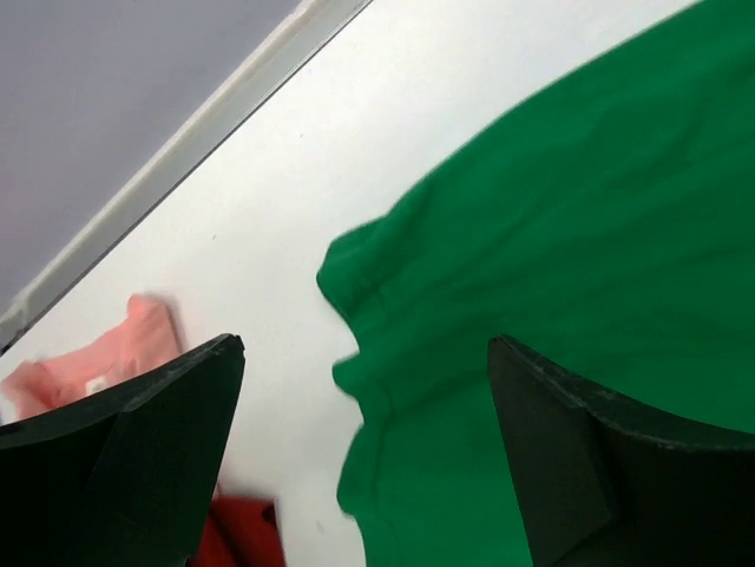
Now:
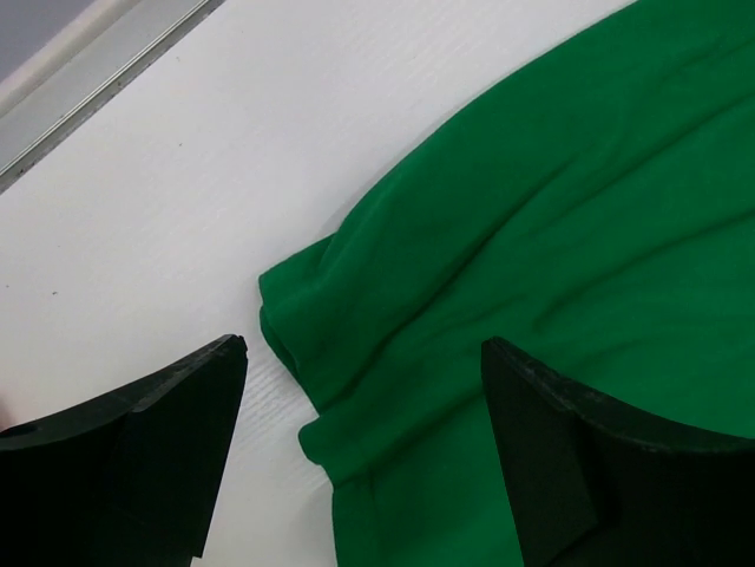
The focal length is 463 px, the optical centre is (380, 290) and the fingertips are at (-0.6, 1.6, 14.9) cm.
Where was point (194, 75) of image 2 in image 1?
[318, 82]
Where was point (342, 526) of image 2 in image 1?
[356, 449]
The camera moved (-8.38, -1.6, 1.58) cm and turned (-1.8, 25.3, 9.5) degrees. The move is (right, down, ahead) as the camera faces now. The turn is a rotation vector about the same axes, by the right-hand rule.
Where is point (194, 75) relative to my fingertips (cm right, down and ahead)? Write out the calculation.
Match in image 1: (318, 82)
Lens distortion: small
Corrected for the turn = (318, 82) rotated by (1.8, -25.3, -9.5) degrees = (31, 55)
Parallax in x = 31 − 194 = -163 px
Pixels from centre = 31 − 380 = -349 px
Depth = (focal length × move right − pixels from centre × move ahead) / parallax = (463 × (-8.38) − (-349) × 1.58) / (-163) = (-3879.94 − (-551.42)) / (-163) = -3328.52 / (-163) = 20.4 cm
Right of the camera ≈ -8.3 cm
Down from the camera ≈ -9.6 cm
From the fingertips = (right, down, depth) − fingertips = (-8.3, -9.6, 20.4) − (-0.6, 1.6, 14.9) = (-7.7, -11.2, 5.5) cm
Between the fingers? no
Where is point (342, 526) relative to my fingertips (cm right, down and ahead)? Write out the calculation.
Match in image 1: (356, 449)
Lens distortion: small
Corrected for the turn = (356, 449) rotated by (1.8, -25.3, -9.5) degrees = (164, 471)
Parallax in x = 164 − 342 = -178 px
Pixels from centre = 164 − 380 = -216 px
Depth = (focal length × move right − pixels from centre × move ahead) / parallax = (463 × (-8.38) − (-216) × 1.58) / (-178) = (-3879.94 − (-341.28)) / (-178) = -3538.66 / (-178) = 19.9 cm
Right of the camera = (x − centre x) × depth / focal length = (342 − 380) × 19.9 / 463 = -1.6 cm
Down from the camera = (y − centre y) × depth / focal length = (526 − 290) × 19.9 / 463 = 10.1 cm
From the fingertips = (right, down, depth) − fingertips = (-1.6, 10.1, 19.9) − (-0.6, 1.6, 14.9) = (-1.0, 8.5, 5.0) cm
Between the fingers? no
